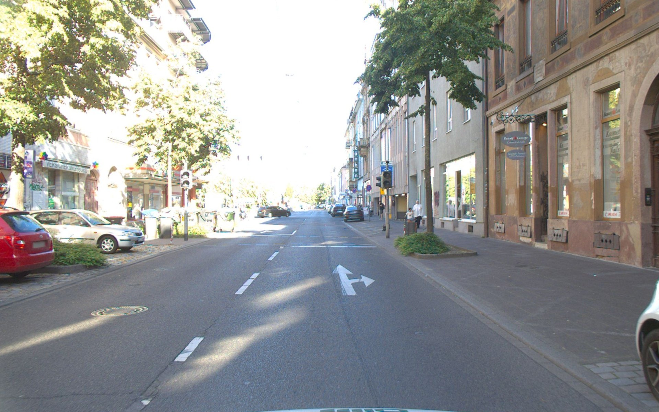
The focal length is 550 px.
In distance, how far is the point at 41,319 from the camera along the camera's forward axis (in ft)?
25.7

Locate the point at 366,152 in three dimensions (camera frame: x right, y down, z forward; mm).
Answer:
(4052, -6150, 71822)

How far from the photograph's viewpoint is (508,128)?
19249 millimetres

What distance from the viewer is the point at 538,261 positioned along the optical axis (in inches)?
513

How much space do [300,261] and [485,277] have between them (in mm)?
5405

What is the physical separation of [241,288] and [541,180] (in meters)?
10.7

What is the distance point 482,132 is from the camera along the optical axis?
2183 cm

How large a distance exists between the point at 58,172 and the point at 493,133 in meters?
20.1

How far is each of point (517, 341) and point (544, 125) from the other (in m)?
11.9

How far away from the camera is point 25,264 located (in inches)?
435

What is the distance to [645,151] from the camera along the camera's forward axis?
37.3 feet

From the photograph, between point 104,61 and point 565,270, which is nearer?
point 565,270

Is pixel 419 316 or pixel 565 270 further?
pixel 565 270

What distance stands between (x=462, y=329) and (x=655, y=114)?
7301mm

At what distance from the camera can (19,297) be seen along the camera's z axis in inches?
382

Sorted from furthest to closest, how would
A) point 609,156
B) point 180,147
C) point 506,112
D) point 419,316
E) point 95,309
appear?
point 180,147, point 506,112, point 609,156, point 95,309, point 419,316

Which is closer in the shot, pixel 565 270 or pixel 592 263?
pixel 565 270

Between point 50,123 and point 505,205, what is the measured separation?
50.4 ft

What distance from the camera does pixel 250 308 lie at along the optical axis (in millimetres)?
8104

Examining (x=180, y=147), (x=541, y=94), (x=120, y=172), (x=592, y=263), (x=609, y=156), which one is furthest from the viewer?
(x=120, y=172)

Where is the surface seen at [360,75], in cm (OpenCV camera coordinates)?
(84, -395, 1810)

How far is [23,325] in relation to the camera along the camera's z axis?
740 centimetres

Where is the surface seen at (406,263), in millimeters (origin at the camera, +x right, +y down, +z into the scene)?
(1887, 1528, 14632)
